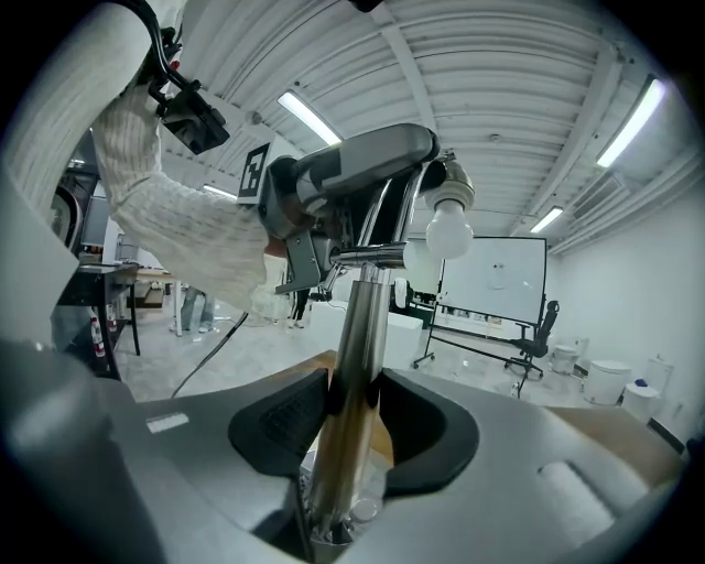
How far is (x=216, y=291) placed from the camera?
0.117 metres

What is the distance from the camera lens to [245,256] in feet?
0.411

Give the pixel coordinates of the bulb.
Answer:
(445, 227)

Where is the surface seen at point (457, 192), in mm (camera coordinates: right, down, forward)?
(76, -66, 101)

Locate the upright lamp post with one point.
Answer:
(359,353)

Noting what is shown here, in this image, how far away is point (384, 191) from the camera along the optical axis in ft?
0.322

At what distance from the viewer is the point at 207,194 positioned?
0.333ft

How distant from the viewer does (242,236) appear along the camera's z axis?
4.94 inches

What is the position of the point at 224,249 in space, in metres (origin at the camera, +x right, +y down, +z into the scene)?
(-0.108, -0.028, 0.117)

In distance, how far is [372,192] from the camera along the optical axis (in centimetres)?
10.4

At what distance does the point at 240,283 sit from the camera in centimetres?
12.3

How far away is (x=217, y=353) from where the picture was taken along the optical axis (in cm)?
120.0
